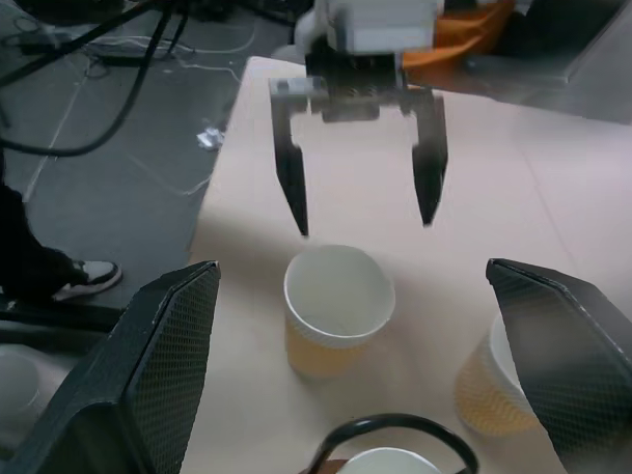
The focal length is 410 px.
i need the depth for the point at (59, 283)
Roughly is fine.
roughly 111 centimetres
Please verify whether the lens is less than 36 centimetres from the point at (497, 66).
no
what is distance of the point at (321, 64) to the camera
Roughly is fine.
roughly 22 centimetres
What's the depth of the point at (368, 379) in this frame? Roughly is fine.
roughly 31 centimetres
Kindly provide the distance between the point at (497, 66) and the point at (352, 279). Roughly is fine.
roughly 78 centimetres
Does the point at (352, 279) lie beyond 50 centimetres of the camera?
no
